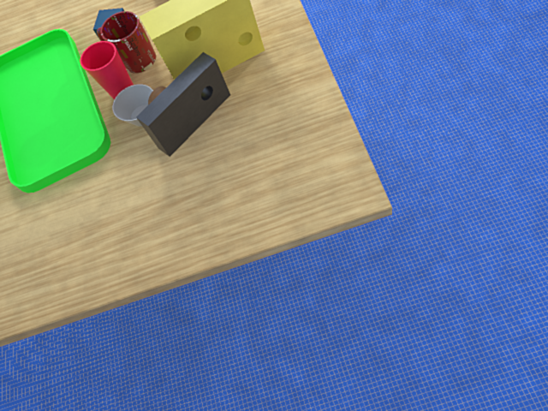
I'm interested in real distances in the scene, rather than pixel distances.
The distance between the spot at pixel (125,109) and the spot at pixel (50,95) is 214mm.
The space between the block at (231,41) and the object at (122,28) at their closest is 47mm.
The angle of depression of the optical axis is 61 degrees.
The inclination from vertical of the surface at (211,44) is 0 degrees.
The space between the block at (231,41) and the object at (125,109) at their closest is 47mm.
